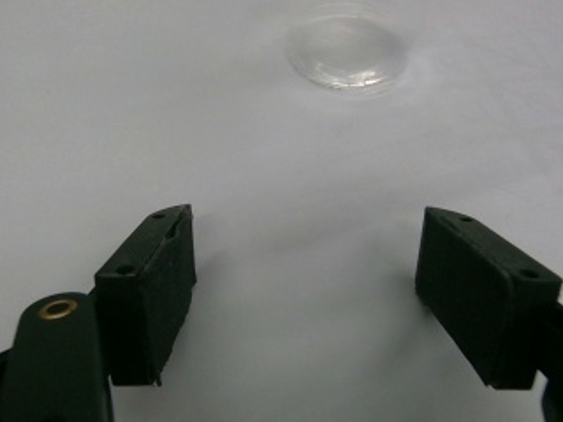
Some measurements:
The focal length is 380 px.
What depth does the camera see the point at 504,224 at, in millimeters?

187 millimeters

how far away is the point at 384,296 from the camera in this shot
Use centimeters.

16.2 centimeters

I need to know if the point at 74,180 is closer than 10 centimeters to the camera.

no

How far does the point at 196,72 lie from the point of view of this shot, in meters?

0.218 meters

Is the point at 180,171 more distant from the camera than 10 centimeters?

yes

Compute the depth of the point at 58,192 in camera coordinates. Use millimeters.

174 millimeters

